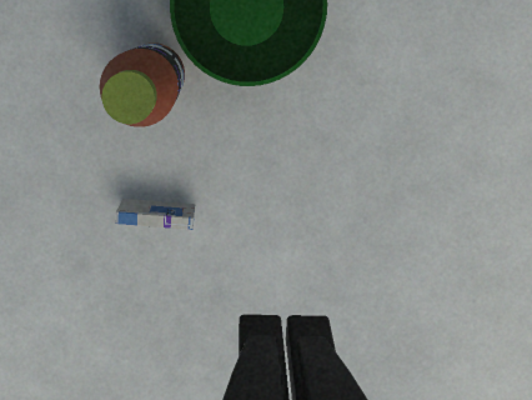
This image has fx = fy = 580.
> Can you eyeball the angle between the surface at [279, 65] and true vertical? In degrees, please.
Approx. 39°
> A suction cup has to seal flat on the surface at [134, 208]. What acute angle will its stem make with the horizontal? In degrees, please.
Approx. 2°
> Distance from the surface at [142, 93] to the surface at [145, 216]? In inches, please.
Approx. 6.2 in
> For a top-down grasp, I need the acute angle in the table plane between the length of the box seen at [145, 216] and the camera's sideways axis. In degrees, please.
Approx. 6°
